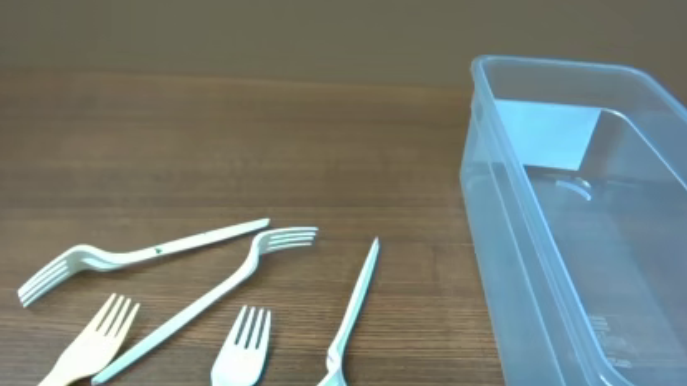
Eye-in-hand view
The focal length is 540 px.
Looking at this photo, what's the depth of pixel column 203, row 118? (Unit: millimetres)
522 mm
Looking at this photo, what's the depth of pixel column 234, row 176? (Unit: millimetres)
441 mm
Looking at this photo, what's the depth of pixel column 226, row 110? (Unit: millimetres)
543 mm
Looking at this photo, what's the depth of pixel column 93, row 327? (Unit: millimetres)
295 mm
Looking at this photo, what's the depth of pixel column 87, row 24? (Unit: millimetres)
571 mm
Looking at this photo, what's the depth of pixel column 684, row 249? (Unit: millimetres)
350 mm
